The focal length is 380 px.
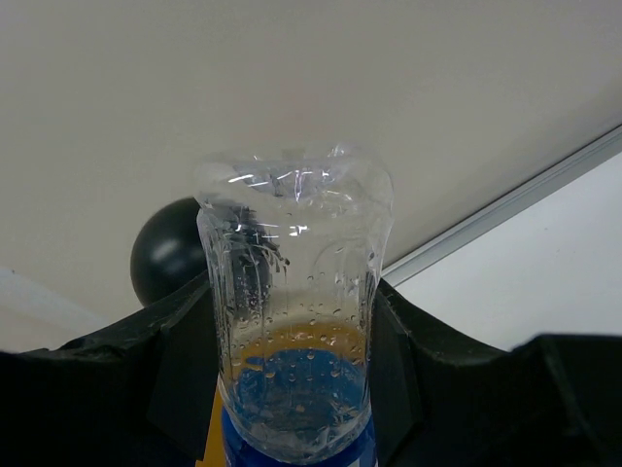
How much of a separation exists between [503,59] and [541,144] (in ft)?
0.49

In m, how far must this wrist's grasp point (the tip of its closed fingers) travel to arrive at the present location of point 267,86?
0.33

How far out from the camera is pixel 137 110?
0.41m

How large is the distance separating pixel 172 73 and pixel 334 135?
19.3 centimetres

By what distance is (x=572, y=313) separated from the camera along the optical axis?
410mm

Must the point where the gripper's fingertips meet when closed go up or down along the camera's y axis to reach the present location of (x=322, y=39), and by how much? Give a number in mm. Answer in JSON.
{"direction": "up", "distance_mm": 222}

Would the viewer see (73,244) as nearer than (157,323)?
No

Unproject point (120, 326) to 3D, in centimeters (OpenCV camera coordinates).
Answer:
(-4.4, 2.1, 8.8)

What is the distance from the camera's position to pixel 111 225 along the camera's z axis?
49.1cm

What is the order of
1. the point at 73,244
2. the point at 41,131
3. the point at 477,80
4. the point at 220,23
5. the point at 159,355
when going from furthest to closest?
1. the point at 73,244
2. the point at 477,80
3. the point at 41,131
4. the point at 220,23
5. the point at 159,355

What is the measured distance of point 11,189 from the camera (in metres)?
0.44

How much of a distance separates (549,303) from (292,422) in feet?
1.35

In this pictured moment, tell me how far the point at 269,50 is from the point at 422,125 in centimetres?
20.8

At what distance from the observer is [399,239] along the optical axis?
0.59m

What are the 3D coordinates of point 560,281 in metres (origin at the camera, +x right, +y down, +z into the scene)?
(0.289, 0.052, 0.438)

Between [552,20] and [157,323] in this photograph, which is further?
[552,20]

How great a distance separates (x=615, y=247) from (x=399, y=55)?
326 millimetres

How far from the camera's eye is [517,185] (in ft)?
1.84

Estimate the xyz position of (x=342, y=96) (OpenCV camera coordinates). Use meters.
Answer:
(0.036, -0.161, 0.437)

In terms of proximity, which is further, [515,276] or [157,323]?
[515,276]

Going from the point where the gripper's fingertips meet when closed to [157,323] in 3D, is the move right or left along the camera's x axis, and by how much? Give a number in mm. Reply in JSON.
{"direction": "left", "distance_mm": 30}

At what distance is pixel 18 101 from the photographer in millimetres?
381

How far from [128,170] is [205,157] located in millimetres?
91

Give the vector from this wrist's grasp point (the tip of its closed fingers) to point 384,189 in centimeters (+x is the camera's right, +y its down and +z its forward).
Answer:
(10.3, -8.0, 35.7)

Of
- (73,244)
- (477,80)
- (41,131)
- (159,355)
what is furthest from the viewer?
(73,244)

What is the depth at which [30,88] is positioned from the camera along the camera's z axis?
1.229ft

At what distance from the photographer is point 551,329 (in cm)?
41.4
